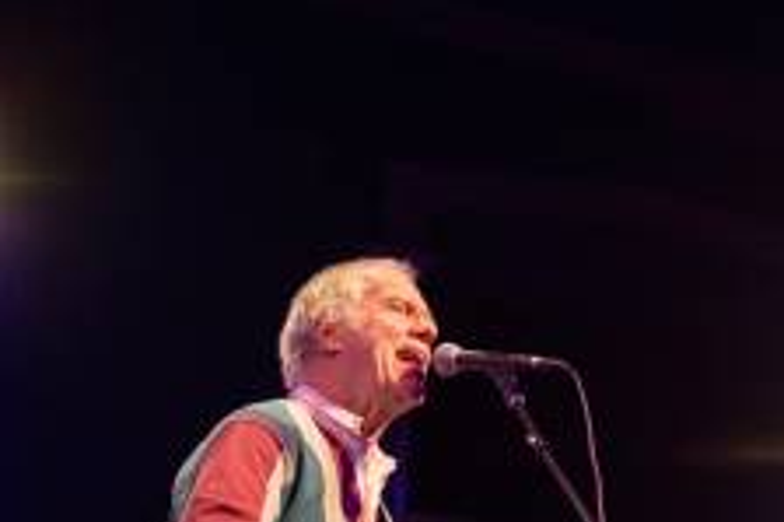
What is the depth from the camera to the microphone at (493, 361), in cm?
338.7
